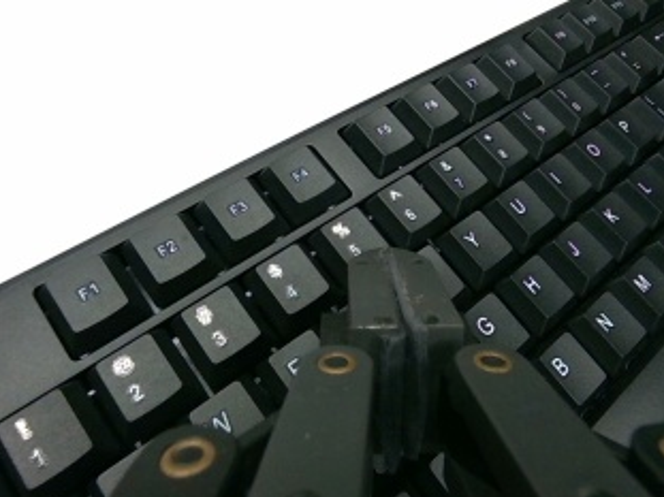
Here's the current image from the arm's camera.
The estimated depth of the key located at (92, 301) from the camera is 9.8cm.
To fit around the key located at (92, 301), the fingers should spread 1.8cm.
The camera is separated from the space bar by 11.5cm.
